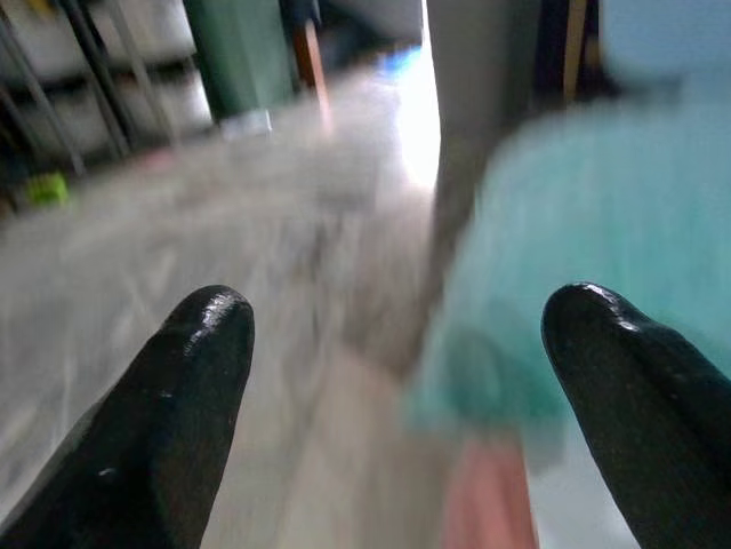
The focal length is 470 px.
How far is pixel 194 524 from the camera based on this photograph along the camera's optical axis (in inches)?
2.89

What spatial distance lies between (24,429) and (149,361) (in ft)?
2.98

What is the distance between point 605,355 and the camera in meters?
0.08

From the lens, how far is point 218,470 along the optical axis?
78 mm

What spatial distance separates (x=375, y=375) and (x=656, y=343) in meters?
0.70

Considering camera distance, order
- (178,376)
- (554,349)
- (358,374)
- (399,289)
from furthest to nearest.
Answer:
(399,289) > (358,374) > (554,349) > (178,376)

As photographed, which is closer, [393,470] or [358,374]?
[393,470]

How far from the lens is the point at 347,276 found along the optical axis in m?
0.97

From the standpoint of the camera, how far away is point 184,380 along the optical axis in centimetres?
7.4

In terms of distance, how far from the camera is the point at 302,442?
66.7cm

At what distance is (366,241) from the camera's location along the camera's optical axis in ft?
3.52

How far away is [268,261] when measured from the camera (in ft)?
3.47

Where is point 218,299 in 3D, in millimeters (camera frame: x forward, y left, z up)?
(95, 31, -5)

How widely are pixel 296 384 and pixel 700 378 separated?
731mm

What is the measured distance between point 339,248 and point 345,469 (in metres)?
0.55

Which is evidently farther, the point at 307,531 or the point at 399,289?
the point at 399,289

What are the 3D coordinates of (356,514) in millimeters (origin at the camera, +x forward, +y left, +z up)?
(570, 19, -298)

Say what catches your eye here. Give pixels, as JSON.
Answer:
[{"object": "green bin", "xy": [241, 52]}]
